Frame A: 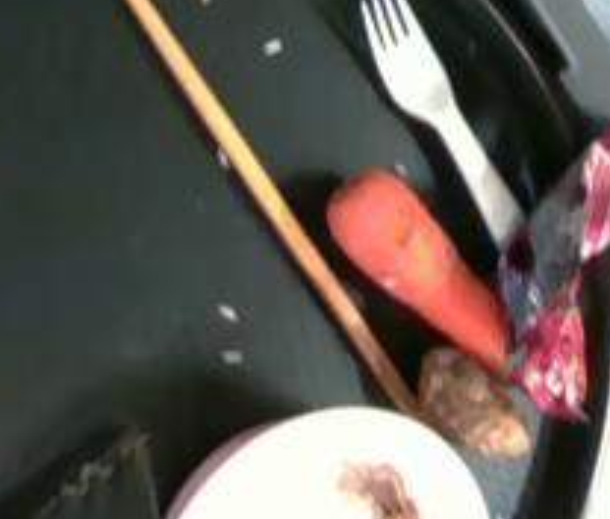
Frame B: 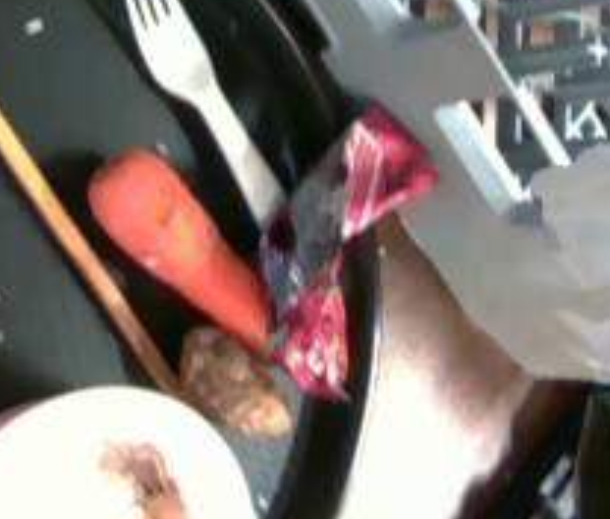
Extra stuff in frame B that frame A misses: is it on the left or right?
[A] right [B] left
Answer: A
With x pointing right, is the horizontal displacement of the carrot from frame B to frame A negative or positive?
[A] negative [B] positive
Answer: B
